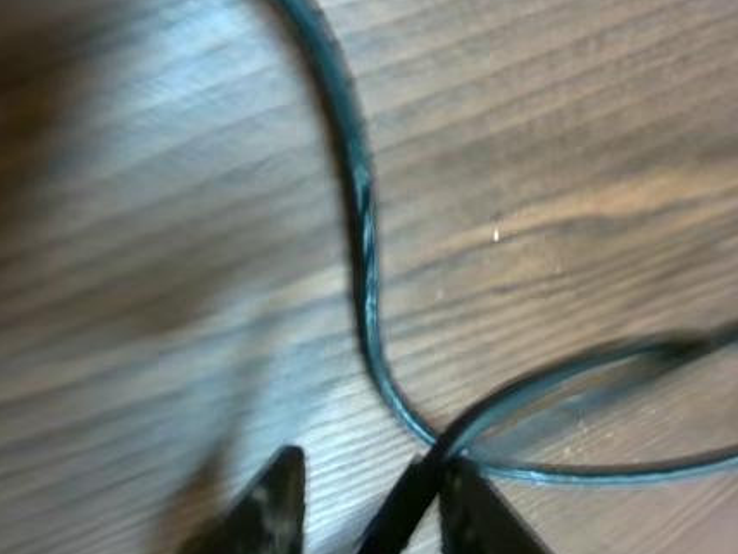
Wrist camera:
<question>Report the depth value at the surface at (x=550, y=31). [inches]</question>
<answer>4.6</answer>
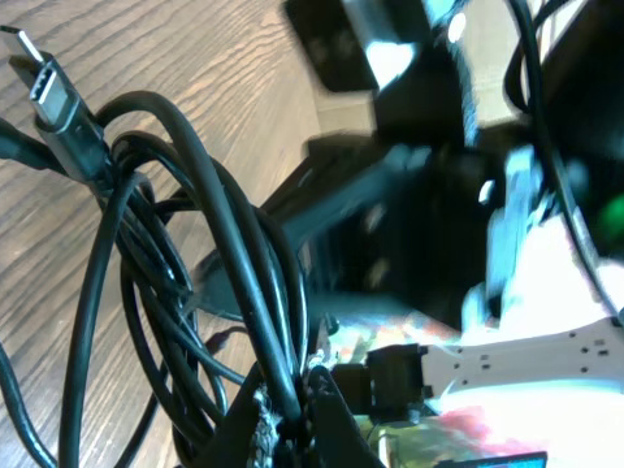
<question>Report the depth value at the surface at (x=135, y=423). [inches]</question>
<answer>9.4</answer>
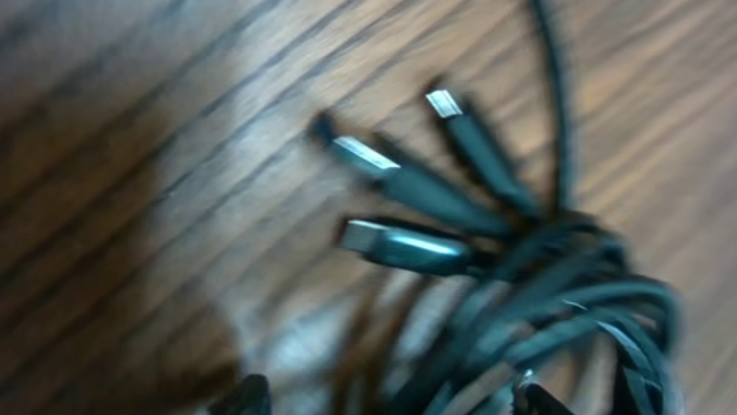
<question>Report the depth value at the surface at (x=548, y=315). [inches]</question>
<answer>4.9</answer>
